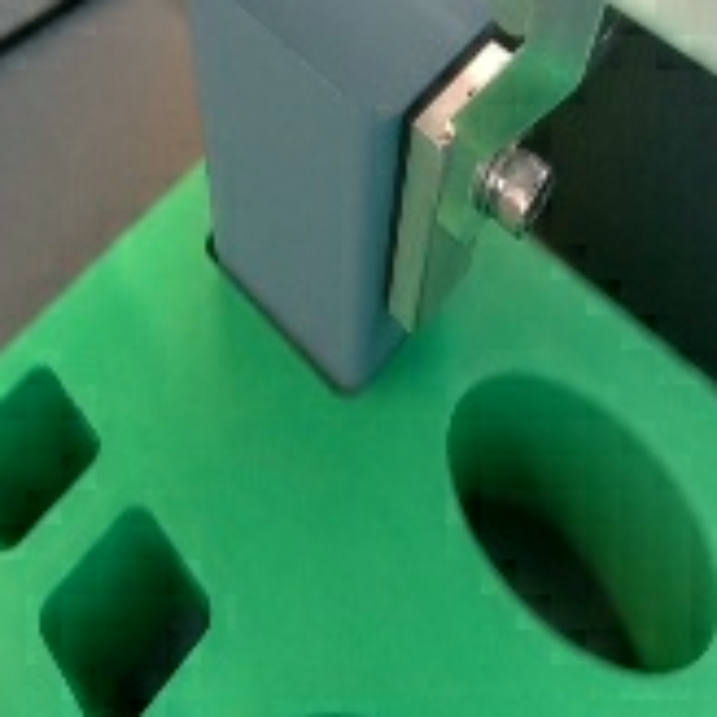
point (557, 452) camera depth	167 mm
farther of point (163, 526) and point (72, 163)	point (72, 163)
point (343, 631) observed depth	131 mm
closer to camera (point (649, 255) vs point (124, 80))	point (649, 255)
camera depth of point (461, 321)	158 mm
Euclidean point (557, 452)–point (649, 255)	65 mm
